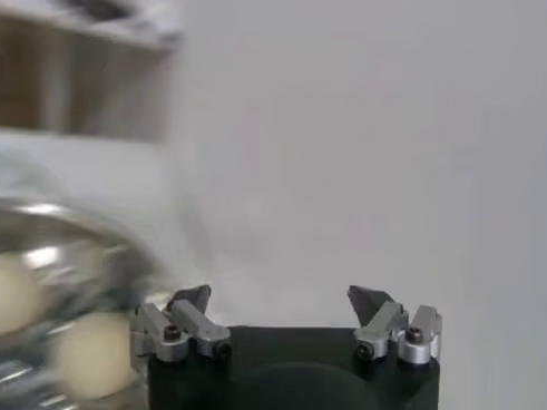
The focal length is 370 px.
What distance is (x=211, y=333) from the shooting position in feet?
0.479

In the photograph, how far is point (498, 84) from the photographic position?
0.299m

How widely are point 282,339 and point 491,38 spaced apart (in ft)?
0.973

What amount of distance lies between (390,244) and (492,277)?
0.344ft

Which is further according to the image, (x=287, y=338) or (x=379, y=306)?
(x=379, y=306)

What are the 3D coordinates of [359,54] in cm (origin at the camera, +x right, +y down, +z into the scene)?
(9.7, -17.1, 42.3)

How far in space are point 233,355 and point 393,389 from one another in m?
0.061

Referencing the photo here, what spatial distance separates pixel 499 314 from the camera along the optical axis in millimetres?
288

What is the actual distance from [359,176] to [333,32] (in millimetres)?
187

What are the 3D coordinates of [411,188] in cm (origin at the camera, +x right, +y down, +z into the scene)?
(13.3, -1.5, 36.1)

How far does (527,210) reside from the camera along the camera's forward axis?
11.02 inches

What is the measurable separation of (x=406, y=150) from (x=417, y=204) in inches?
2.13

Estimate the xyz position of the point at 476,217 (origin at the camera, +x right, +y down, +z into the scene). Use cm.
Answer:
(16.6, 1.1, 30.5)

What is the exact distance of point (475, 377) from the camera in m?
0.302

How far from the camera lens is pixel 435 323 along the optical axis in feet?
0.557

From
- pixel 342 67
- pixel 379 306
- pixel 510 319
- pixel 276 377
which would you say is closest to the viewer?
pixel 276 377

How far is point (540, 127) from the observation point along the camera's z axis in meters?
0.276

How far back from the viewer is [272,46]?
0.589m

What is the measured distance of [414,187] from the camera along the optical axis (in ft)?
1.171

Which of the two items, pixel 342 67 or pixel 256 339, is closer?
pixel 256 339

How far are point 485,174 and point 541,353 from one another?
0.453 feet

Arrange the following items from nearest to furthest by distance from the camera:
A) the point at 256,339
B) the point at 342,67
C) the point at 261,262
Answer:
the point at 256,339 → the point at 342,67 → the point at 261,262

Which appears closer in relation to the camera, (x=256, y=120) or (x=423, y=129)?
(x=423, y=129)
